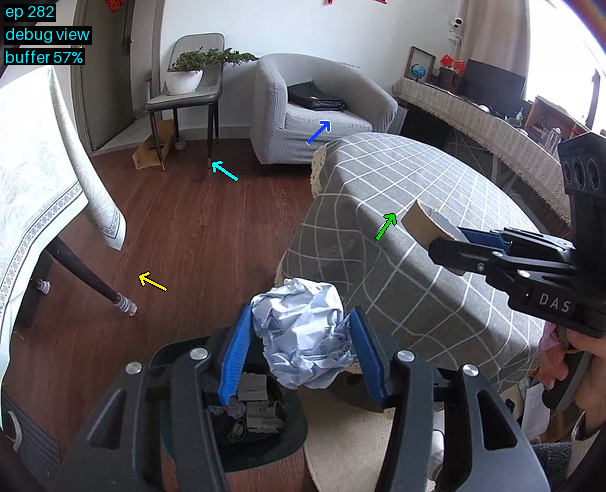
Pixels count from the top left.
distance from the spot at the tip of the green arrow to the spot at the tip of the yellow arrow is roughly 82.7 centimeters
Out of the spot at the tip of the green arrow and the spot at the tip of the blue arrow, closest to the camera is the spot at the tip of the green arrow.
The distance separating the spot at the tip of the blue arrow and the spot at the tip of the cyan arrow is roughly 70.6 centimeters.
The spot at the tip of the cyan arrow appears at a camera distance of 124.8 centimeters.
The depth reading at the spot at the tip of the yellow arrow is 68.8 centimeters.
